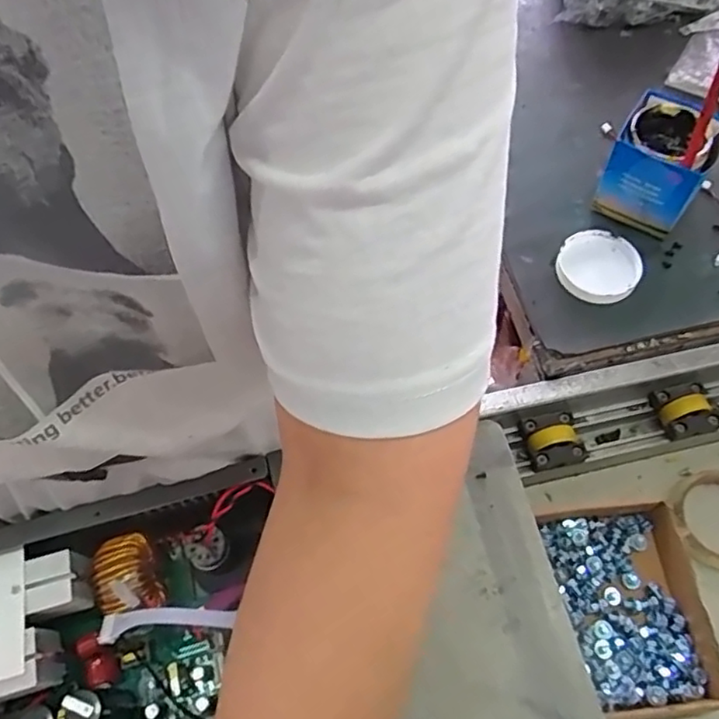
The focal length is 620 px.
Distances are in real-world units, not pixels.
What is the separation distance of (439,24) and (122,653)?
423mm

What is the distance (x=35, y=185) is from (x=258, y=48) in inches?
3.00

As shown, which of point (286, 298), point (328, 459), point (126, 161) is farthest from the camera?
point (328, 459)

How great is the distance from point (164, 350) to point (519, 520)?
37.7cm

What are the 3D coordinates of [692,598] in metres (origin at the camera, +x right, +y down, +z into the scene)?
(0.299, 0.214, 0.548)

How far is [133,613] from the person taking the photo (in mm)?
382

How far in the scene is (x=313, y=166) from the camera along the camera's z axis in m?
0.170

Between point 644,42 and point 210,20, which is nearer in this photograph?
point 210,20

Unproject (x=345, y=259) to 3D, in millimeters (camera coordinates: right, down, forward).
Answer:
(-4, -29, 181)

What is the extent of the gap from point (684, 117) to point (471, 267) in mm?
578

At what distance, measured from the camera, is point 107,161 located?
0.176 m

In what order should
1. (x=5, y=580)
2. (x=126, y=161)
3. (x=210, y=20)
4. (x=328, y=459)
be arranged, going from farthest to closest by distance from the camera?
(x=5, y=580) > (x=328, y=459) > (x=126, y=161) > (x=210, y=20)

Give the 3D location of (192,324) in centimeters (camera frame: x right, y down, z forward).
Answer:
(-6.5, -1.4, 24.7)

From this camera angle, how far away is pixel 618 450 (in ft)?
2.010

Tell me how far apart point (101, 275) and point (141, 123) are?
0.209 ft

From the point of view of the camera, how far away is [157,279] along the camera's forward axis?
0.211 metres

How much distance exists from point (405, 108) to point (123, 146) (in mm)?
77

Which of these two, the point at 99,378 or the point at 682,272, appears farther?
the point at 682,272

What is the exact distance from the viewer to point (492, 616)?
0.506 metres

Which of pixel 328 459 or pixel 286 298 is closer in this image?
pixel 286 298

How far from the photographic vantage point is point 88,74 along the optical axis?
15.3 cm

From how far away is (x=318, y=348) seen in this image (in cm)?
19.7

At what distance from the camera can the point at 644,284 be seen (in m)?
0.660
